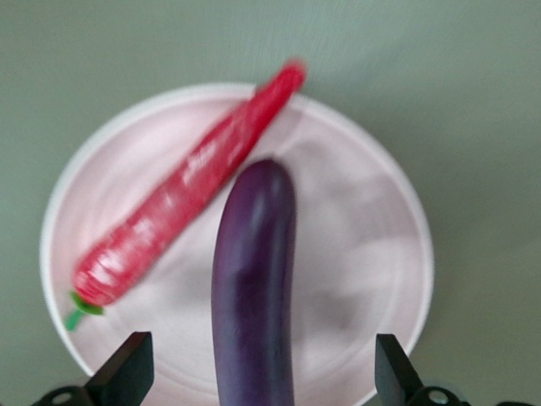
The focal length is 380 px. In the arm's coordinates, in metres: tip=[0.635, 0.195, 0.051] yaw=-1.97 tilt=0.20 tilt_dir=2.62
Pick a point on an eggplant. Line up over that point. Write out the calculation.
Eggplant: at (256, 302)
Going straight down, the gripper lands at: (267, 332)
Offset right in the image ≈ -0.004 m
Offset up in the image ≈ 0.015 m
Image right, in the arm's axes = (cos(yaw), sin(yaw)) = (cos(-1.97), sin(-1.97)) = (-0.389, -0.921)
Image up, in the arm's axes = (-sin(yaw), cos(yaw)) = (0.921, -0.389)
Move = offset right · image right + offset up · image up = -0.004 · (-0.389, -0.921) + 0.015 · (0.921, -0.389) = (0.015, -0.002) m
Target = tip + move = (0.635, 0.195) + (0.015, -0.002) = (0.650, 0.193) m
Length of the move = √(0.015² + (-0.002)²) = 0.015 m
Lined up before moving (within 0.02 m)? 0.015 < 0.02, so yes
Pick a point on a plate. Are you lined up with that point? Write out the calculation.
Plate: at (365, 215)
Going straight down, the gripper lands at: (267, 332)
Offset right in the image ≈ 0.050 m
Offset up in the image ≈ 0.042 m
Image right, in the arm's axes = (cos(yaw), sin(yaw)) = (cos(-1.97), sin(-1.97)) = (-0.389, -0.921)
Image up, in the arm's axes = (-sin(yaw), cos(yaw)) = (0.921, -0.389)
Move = offset right · image right + offset up · image up = 0.050 · (-0.389, -0.921) + 0.042 · (0.921, -0.389) = (0.019, -0.062) m
Target = tip + move = (0.635, 0.195) + (0.019, -0.062) = (0.654, 0.133) m
Length of the move = √(0.019² + (-0.062)²) = 0.065 m
Lined up (within 0.02 m)? 0.065 ≥ 0.02, so no
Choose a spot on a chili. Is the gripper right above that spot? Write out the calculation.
Chili: at (185, 195)
Going straight down, the gripper lands at: (267, 332)
Offset right in the image ≈ -0.039 m
Offset up in the image ≈ 0.059 m
Image right, in the arm's axes = (cos(yaw), sin(yaw)) = (cos(-1.97), sin(-1.97)) = (-0.389, -0.921)
Image up, in the arm's axes = (-sin(yaw), cos(yaw)) = (0.921, -0.389)
Move = offset right · image right + offset up · image up = -0.039 · (-0.389, -0.921) + 0.059 · (0.921, -0.389) = (0.070, 0.013) m
Target = tip + move = (0.635, 0.195) + (0.070, 0.013) = (0.705, 0.208) m
Length of the move = √(0.070² + 0.013²) = 0.071 m
Lined up (within 0.02 m)? 0.071 ≥ 0.02, so no
